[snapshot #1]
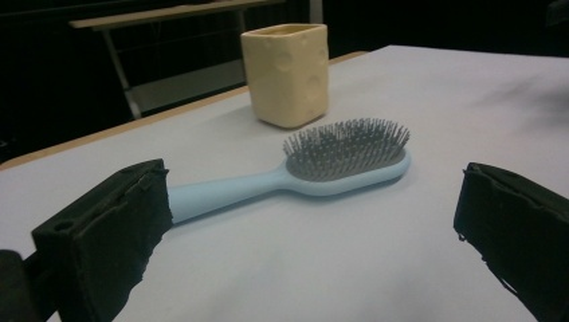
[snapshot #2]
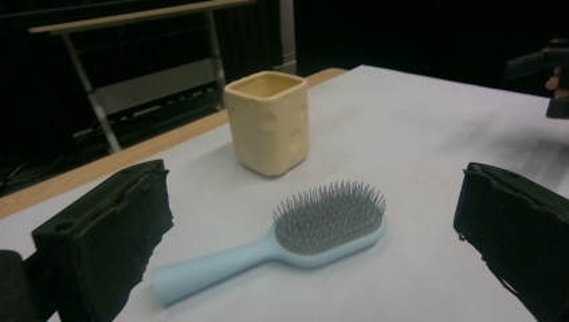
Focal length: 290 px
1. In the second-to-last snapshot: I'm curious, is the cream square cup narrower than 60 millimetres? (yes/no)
no
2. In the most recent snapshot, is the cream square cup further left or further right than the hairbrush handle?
right
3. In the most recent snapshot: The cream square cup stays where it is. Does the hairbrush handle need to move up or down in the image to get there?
up
